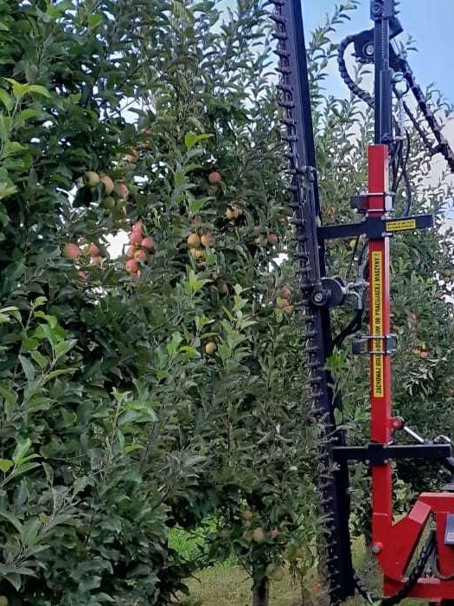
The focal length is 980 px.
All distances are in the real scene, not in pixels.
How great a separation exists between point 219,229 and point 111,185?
242cm

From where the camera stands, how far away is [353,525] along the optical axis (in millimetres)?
8808

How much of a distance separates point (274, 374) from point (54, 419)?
2832 millimetres

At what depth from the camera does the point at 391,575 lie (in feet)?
21.5

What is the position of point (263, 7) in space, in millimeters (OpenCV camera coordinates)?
(239, -1832, 6404)

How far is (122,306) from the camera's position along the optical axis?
4.20 meters

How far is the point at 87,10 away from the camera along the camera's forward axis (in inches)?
162

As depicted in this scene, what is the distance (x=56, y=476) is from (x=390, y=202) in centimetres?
381

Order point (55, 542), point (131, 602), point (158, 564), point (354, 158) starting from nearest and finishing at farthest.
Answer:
point (55, 542) → point (131, 602) → point (158, 564) → point (354, 158)

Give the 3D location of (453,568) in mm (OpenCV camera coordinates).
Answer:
(1558, 1820, 6528)

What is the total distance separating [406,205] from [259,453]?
2.55 metres

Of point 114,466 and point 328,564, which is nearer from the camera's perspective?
point 114,466

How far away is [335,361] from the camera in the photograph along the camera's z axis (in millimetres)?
6970

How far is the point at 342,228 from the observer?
6574 millimetres

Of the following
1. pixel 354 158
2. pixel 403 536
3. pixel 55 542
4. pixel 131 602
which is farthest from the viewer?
pixel 354 158

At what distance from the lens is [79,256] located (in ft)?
13.1

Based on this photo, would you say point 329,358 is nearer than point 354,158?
Yes

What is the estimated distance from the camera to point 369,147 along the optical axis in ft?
23.6

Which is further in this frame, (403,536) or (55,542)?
(403,536)

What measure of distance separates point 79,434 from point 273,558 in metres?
3.01

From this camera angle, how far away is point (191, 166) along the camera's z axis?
17.7 feet

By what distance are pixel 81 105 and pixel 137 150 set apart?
2.41ft

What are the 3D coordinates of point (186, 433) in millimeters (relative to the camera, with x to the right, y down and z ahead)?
(-226, 726, 5465)
